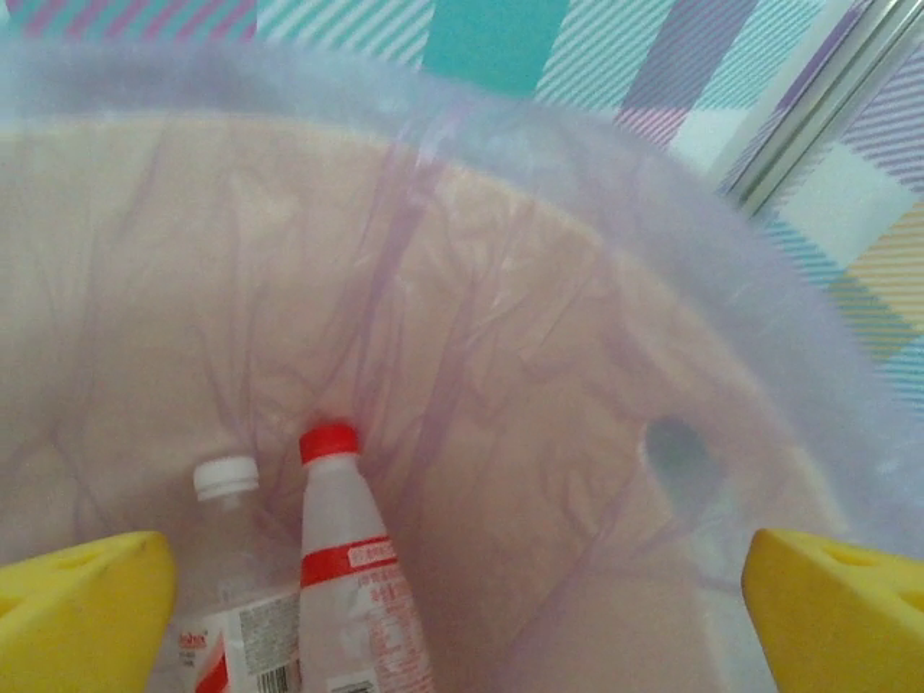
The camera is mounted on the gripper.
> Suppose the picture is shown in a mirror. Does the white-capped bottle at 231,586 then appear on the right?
yes
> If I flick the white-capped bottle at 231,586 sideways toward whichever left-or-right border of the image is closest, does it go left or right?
left
